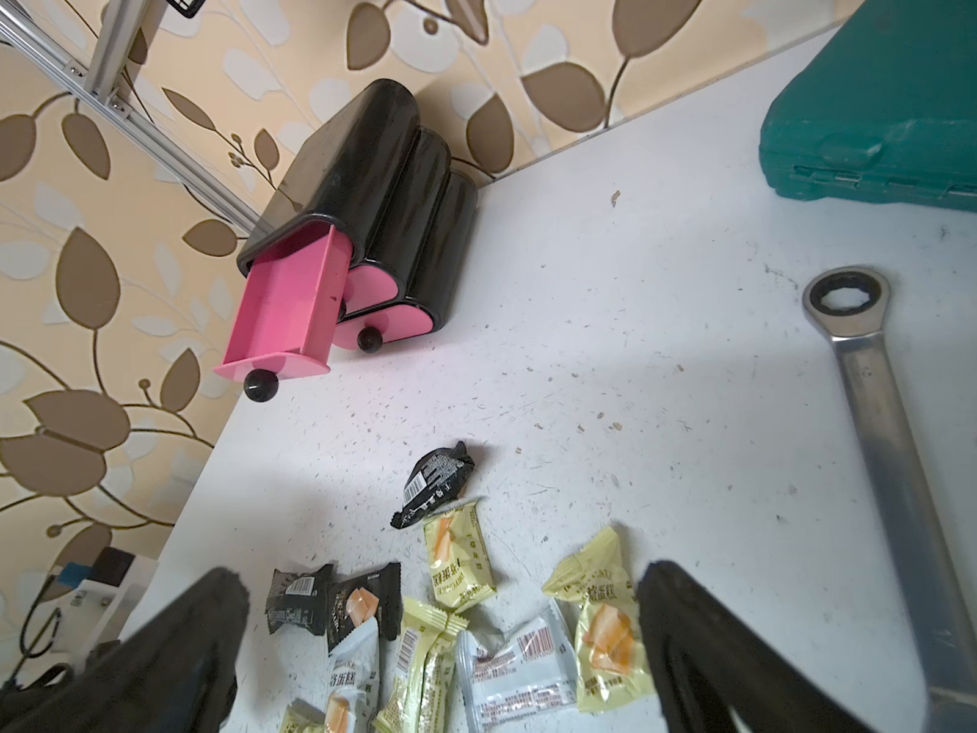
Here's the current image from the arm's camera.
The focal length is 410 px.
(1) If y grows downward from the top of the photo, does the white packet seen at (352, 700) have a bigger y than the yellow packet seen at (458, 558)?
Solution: Yes.
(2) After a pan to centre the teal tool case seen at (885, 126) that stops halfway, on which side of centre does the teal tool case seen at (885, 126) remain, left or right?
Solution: Right.
